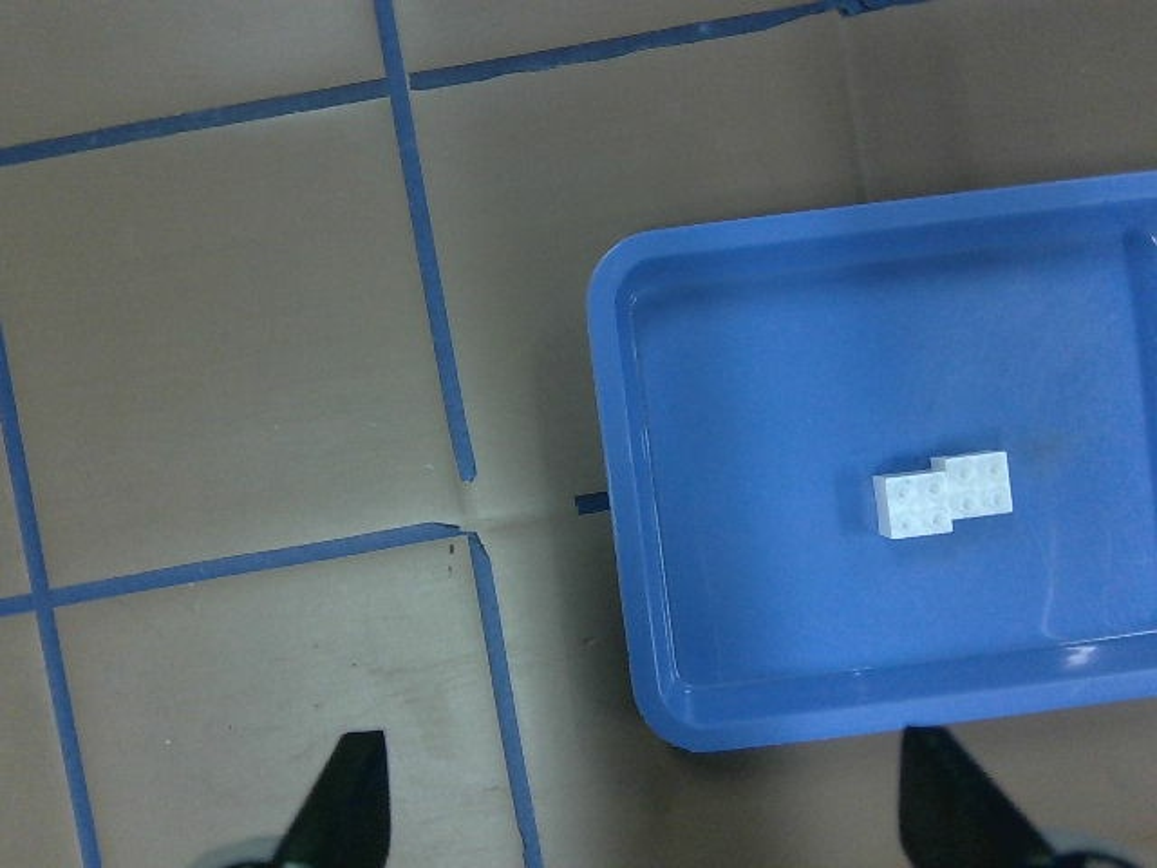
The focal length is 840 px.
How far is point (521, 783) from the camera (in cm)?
45.7
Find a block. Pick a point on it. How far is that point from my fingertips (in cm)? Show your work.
Where the fingertips would meet: at (647, 737), depth: about 16.0 cm
Block: at (910, 498), depth: about 43.3 cm
Ahead = object depth - fingertip depth = 43.3 - 16.0 = 27.3 cm
Right of the fingertips: about 15.6 cm
Down from the fingertips: about -2.5 cm
Total distance = sqrt(ahead^2 + right^2 + down^2) = sqrt(27.3^2 + 15.6^2 + (-2.5)^2) = 31.5 cm
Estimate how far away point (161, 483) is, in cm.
45.5
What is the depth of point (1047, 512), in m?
0.453
